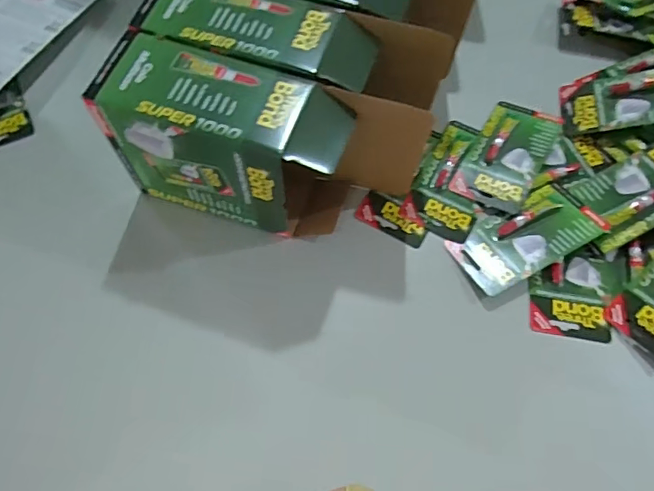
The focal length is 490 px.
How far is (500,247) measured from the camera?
1.866ft

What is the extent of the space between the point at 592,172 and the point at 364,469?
1.451 feet

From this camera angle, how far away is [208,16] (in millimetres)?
479

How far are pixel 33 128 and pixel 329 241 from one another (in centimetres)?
40.7

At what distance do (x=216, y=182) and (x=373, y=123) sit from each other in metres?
0.17

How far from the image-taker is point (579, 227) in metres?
0.57

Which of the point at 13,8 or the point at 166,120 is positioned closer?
the point at 166,120

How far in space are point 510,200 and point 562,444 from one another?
0.27 meters

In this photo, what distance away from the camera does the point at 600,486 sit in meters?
0.52

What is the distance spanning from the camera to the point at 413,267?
566 millimetres

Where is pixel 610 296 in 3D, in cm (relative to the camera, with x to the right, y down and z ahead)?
(31.0, 5.5, 55.4)

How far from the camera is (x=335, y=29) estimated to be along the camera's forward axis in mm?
485

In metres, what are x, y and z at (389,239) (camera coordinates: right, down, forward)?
(0.073, -0.007, 0.577)

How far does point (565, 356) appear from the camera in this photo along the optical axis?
53.4 centimetres

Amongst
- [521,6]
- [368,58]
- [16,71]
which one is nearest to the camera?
[368,58]

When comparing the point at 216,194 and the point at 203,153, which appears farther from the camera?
the point at 216,194

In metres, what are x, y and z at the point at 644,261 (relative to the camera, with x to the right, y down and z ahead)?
(0.350, 0.018, 0.561)

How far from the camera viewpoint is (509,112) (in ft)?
2.14

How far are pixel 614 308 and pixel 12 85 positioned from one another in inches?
30.51

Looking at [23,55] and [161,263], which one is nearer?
[161,263]

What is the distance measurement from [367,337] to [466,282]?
0.13m

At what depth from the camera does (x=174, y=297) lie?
56.4cm

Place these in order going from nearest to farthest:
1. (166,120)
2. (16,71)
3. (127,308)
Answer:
(166,120)
(127,308)
(16,71)
